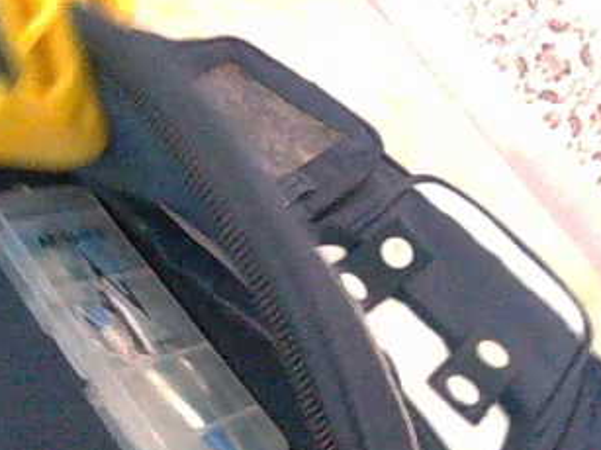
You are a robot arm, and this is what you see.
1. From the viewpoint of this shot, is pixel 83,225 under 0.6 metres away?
Yes
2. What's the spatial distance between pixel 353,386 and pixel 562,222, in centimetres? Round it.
51 centimetres
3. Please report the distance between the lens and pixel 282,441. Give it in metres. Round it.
0.25 metres
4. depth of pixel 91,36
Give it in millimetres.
146 millimetres
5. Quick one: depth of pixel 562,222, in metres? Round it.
0.61 metres
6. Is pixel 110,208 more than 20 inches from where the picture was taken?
No
